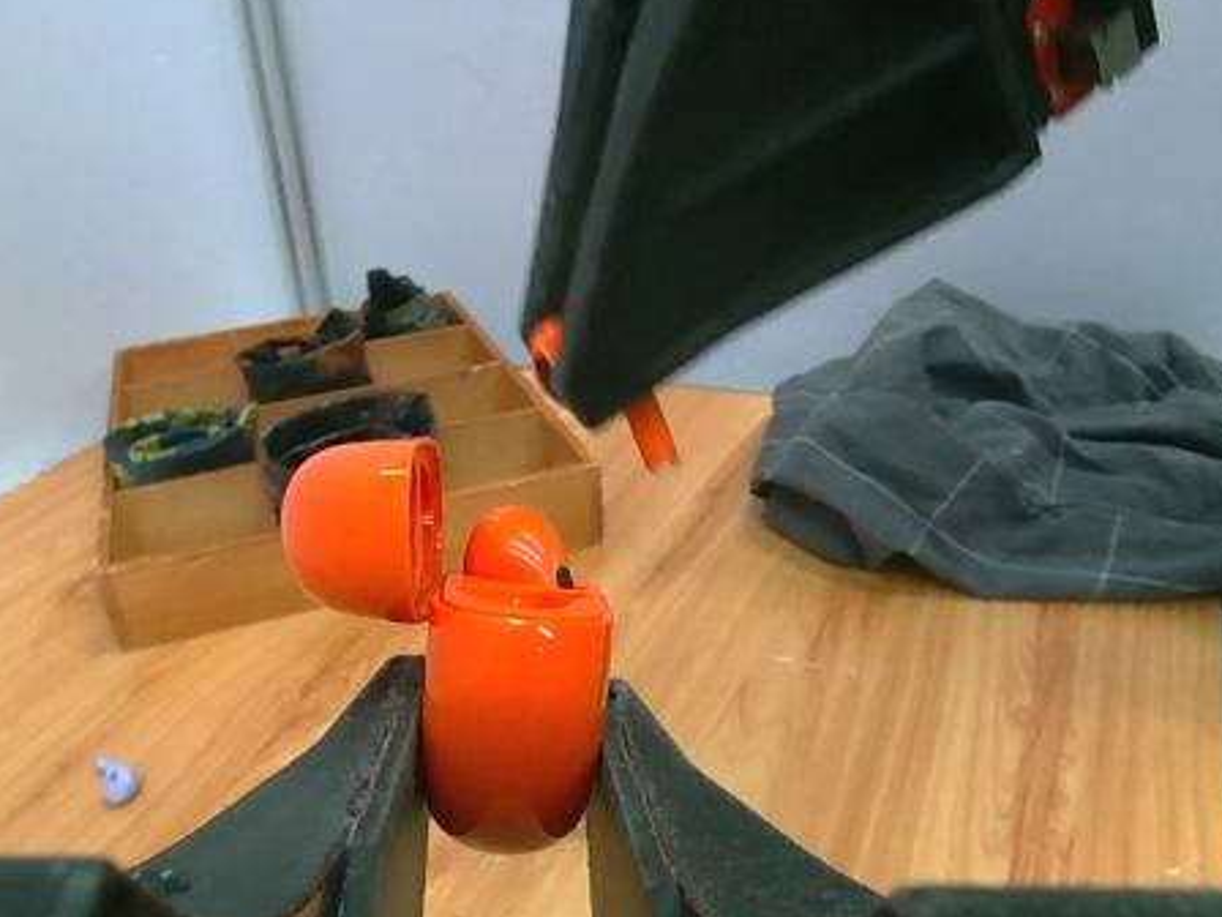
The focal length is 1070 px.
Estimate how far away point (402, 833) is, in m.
0.109
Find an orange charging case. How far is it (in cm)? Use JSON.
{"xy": [519, 637], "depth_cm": 10.8}
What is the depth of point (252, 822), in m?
0.090
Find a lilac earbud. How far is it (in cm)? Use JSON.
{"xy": [121, 781], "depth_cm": 44.2}
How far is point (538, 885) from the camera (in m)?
0.387
